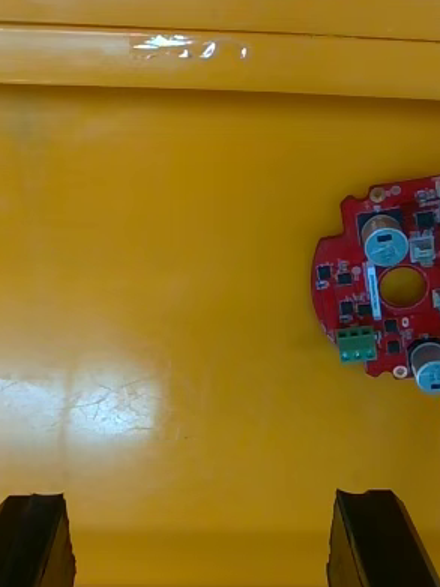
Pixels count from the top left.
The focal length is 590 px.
The point at [69, 243]: less than 0.5 metres from camera? -> Yep.
Which of the point at [305, 59] and the point at [401, 413] is the camera farther from? -> I think the point at [401, 413].
If I drew a straight line from the point at [218, 281] to the point at [308, 291], how long would it be in meters? -> Somewhere around 0.039 metres.
So how far away from us is the point at [218, 281] in this picture in meters? -> 0.252 metres or so.
Could you estimate how far the point at [117, 379] is from the camera in meters? -> I'd say 0.272 metres.
